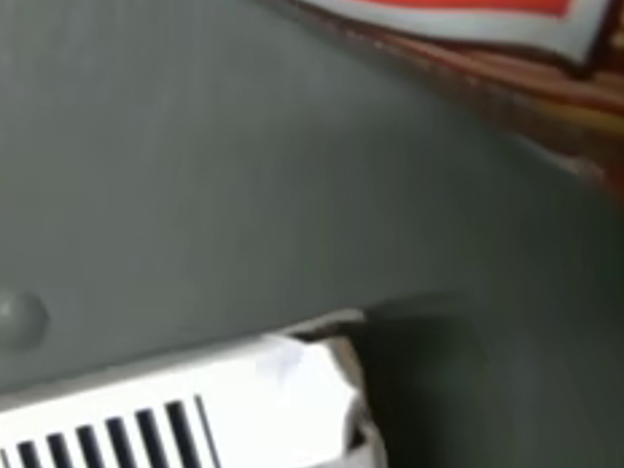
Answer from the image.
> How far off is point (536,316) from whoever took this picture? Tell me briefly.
The camera's distance to point (536,316) comes out to 3.8 inches.
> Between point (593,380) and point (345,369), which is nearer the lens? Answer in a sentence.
From the camera's viewpoint, the closer of point (345,369) and point (593,380) is point (345,369).
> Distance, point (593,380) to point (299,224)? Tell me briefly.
Point (593,380) and point (299,224) sit about 1.4 inches from each other.
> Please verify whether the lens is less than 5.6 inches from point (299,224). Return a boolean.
True
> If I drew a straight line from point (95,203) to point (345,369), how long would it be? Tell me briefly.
The distance separating point (95,203) and point (345,369) is roughly 1.2 inches.
